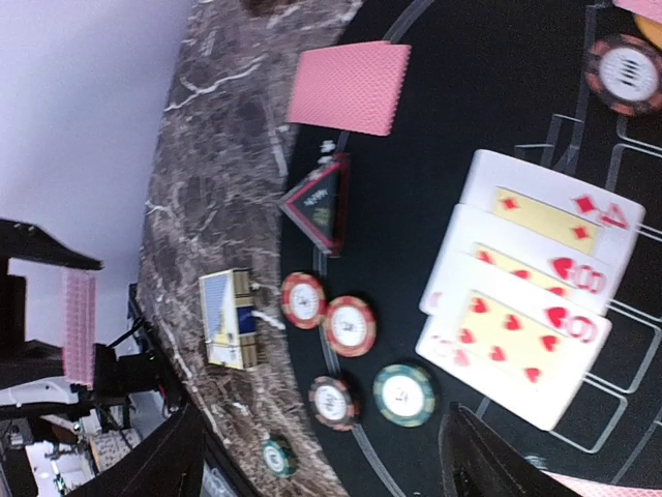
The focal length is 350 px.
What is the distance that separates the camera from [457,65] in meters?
0.171

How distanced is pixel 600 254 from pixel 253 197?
27.1 centimetres

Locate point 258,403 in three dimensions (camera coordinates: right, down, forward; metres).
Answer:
(-0.061, 0.148, 0.316)

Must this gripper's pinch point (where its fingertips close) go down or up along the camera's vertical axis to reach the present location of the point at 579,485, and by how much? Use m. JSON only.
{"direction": "down", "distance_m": 0.067}

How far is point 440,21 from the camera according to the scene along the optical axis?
6.96 inches

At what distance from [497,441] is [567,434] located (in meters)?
0.107

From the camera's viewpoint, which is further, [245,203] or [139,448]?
[245,203]

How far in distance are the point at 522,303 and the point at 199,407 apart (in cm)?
41.1

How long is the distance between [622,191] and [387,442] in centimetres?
19.8

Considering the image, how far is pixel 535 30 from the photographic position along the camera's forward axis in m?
0.137

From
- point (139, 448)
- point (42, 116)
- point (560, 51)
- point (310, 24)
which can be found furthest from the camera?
point (42, 116)

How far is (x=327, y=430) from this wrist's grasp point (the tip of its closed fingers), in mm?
173

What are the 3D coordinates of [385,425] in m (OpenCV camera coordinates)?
(0.041, 0.113, 0.208)

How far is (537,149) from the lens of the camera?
0.144 m

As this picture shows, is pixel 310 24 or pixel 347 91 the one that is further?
pixel 310 24

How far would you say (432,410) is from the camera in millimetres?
181

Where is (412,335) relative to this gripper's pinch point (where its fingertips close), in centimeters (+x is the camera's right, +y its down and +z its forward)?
(5.2, -0.2, 10.3)

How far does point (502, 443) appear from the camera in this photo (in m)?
0.068

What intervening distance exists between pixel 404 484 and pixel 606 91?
25.0cm

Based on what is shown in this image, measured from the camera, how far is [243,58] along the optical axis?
1.112 feet

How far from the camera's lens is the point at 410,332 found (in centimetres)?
19.7

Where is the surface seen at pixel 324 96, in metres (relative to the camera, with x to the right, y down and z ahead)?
(0.002, -0.113, 0.246)

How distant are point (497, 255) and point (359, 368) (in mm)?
116

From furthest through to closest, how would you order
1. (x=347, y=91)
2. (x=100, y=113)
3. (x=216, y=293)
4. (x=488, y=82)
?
1. (x=100, y=113)
2. (x=216, y=293)
3. (x=347, y=91)
4. (x=488, y=82)

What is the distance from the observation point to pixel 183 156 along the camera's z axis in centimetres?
44.2

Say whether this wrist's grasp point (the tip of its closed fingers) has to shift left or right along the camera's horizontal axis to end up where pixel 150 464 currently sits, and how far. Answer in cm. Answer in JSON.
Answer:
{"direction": "left", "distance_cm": 3.8}
